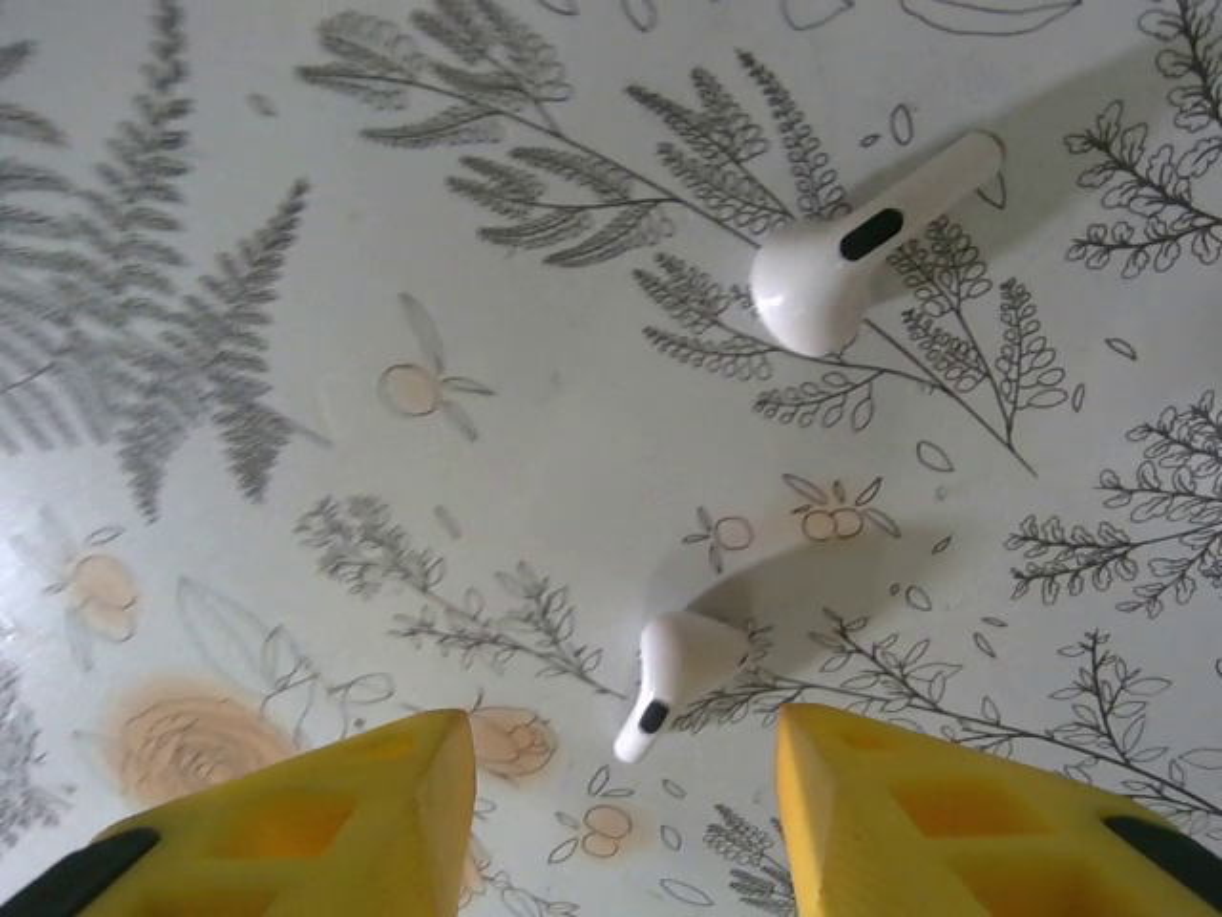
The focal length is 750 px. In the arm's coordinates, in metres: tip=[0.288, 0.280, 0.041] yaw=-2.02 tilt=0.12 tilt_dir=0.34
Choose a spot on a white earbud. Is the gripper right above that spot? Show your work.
White earbud: pixel (812, 268)
Spot straight below the gripper: (636, 629)
Offset right in the image ~ 0.021 m
Offset up in the image ~ 0.056 m
Image right, in the arm's axes = (cos(yaw), sin(yaw)) = (cos(-2.02), sin(-2.02)) = (-0.434, -0.901)
Image up, in the arm's axes = (-sin(yaw), cos(yaw)) = (0.901, -0.434)
Move = offset right * image right + offset up * image up = 0.021 * (-0.434, -0.901) + 0.056 * (0.901, -0.434) = (0.041, -0.043) m
New position = tip + move = (0.288, 0.280) + (0.041, -0.043) = (0.329, 0.237) m
Distance to move = sqrt(0.041**2 + (-0.043)**2) = 0.059 m
Lined up (within 0.02 m)? 0.059 >= 0.02, so no
